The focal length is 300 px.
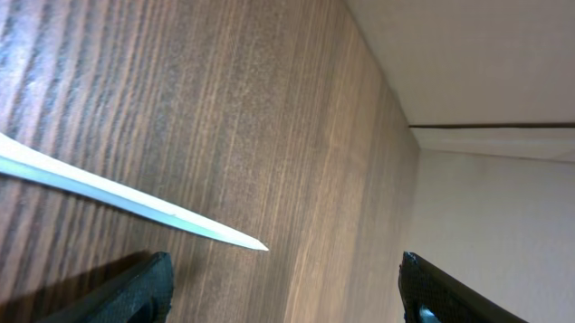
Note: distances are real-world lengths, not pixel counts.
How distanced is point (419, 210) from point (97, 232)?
502mm

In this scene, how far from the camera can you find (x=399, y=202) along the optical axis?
417mm

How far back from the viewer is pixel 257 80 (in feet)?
0.456

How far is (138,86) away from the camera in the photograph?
9.2 centimetres

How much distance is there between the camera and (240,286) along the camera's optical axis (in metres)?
0.142

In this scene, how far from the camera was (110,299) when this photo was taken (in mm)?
64

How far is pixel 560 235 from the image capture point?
401mm

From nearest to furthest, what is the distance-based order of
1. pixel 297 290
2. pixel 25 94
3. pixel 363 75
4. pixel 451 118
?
pixel 25 94, pixel 297 290, pixel 363 75, pixel 451 118

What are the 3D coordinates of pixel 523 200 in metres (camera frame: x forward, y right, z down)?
(0.430, 0.350, 0.058)

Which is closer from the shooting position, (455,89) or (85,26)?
(85,26)

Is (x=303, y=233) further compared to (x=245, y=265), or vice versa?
(x=303, y=233)

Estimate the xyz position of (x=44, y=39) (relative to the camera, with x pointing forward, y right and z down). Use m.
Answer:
(0.072, -0.060, -0.030)

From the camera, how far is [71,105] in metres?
0.078

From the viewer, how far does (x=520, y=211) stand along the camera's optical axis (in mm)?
429

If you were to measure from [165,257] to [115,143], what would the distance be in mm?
38

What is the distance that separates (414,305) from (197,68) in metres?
0.107

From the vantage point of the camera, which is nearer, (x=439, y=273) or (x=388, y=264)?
(x=439, y=273)

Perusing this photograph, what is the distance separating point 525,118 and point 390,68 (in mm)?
180

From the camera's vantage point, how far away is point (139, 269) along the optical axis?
78 millimetres

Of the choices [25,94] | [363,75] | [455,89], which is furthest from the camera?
[455,89]

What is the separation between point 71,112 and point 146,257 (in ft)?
0.169

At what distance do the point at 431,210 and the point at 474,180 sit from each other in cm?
8.1

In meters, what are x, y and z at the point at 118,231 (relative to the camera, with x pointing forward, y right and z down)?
(0.091, -0.053, 0.022)
